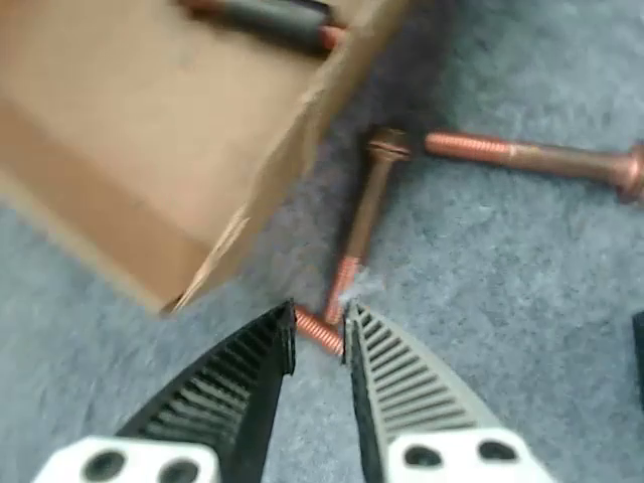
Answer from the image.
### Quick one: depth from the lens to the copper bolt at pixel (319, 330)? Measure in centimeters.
It's 17.6 cm away.

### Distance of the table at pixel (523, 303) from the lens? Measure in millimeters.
The camera is 165 mm from the table at pixel (523, 303).

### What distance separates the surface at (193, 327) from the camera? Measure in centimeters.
Roughly 19.6 cm from the viewpoint.

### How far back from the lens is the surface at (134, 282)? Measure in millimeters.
Roughly 143 mm from the viewpoint.

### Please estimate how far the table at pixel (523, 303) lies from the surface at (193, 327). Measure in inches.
I get 5.2 in.

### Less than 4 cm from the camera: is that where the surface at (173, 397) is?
no

